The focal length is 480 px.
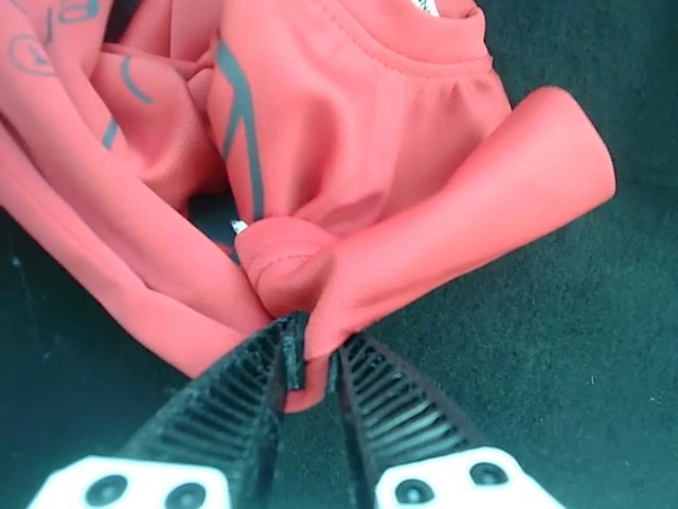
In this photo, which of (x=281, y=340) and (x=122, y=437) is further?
(x=122, y=437)

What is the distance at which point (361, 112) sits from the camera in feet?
0.496

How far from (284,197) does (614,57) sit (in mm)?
132

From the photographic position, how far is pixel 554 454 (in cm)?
18.1

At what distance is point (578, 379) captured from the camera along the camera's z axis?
180mm

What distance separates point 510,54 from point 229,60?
0.102 meters

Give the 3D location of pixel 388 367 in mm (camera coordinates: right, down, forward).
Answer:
(12, 26, 104)

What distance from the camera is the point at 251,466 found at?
8.2 cm

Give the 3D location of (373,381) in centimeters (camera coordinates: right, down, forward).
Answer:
(0.8, 2.8, 10.1)

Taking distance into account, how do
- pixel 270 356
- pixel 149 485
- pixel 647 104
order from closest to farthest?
pixel 149 485 < pixel 270 356 < pixel 647 104

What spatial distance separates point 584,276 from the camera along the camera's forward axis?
0.586 ft

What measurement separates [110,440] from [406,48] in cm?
17.6

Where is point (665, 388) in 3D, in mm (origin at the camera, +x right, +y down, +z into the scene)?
(125, 53, 180)

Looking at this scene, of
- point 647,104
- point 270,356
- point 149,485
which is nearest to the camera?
point 149,485

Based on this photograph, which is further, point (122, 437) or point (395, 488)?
point (122, 437)

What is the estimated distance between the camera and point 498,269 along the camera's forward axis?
179mm

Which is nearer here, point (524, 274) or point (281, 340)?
point (281, 340)

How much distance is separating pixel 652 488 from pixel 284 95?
0.645 ft

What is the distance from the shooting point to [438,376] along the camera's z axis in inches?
7.10

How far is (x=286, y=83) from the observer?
5.64 inches

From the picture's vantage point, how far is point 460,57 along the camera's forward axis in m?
0.157

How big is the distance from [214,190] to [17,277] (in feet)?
0.276

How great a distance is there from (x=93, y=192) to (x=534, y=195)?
0.116m
